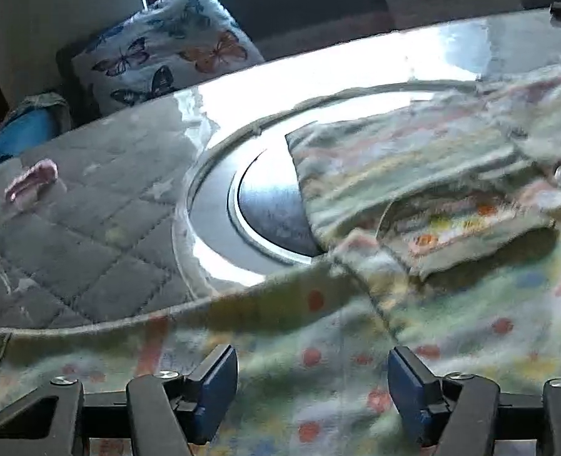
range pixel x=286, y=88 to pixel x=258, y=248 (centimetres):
28.6
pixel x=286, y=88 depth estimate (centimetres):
50.8
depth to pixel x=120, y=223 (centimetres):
34.2
